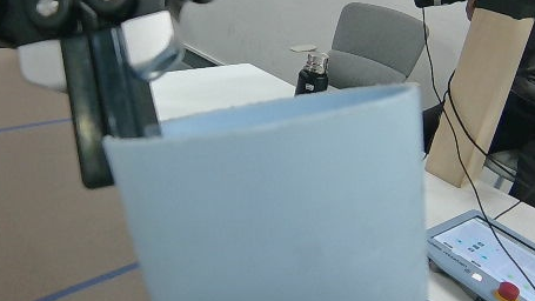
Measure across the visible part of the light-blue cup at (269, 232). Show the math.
True size ≈ 7.8 cm
Opposite edges: (133, 239), (424, 226)
Size in the image = √((424 − 133)² + (239 − 226)²) = 291 px
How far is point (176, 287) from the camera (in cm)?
13.7
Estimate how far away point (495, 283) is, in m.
0.868
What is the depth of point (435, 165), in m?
1.260
